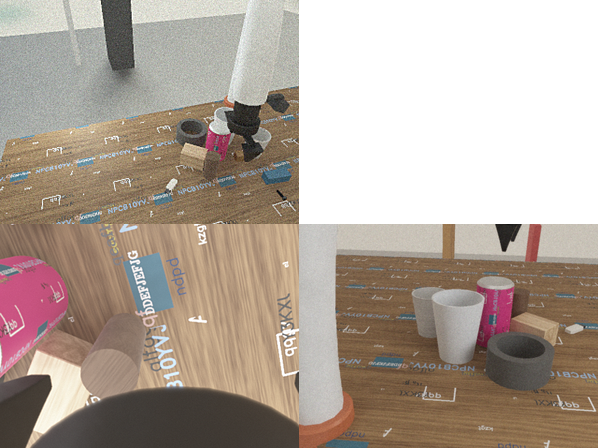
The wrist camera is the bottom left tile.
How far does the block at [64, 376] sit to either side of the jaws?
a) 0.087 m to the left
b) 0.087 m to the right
a
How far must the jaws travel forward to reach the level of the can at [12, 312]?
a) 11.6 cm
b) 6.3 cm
b
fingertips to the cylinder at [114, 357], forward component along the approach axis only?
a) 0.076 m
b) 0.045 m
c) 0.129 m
a
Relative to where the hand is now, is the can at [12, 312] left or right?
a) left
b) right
a
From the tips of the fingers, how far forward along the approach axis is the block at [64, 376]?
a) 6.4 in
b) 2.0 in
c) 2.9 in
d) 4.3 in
d
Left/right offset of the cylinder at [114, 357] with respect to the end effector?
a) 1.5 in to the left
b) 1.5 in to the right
a
